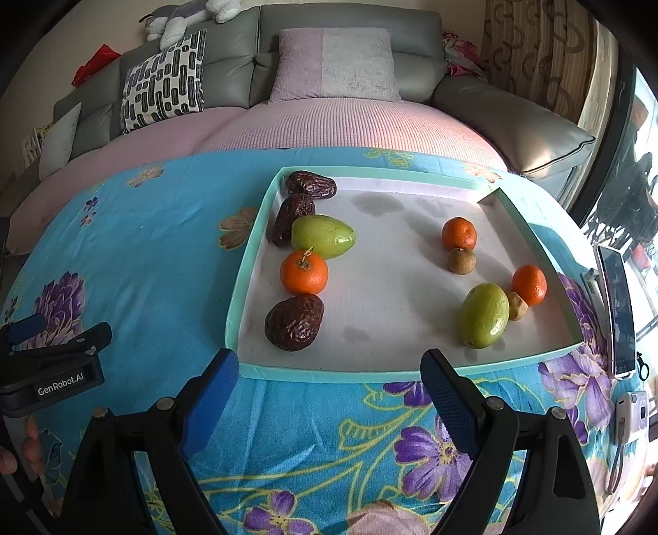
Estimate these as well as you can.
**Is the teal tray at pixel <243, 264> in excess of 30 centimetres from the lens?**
no

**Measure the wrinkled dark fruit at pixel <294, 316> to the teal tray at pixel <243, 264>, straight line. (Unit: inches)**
2.5 inches

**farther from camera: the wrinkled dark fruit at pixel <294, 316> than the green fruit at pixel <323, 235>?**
no

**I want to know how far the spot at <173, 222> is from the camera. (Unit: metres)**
The camera is 0.265 metres from the spot at <173, 222>.

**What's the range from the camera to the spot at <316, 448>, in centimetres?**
I'd say 13.0 centimetres.

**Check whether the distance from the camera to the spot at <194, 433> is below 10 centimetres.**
yes

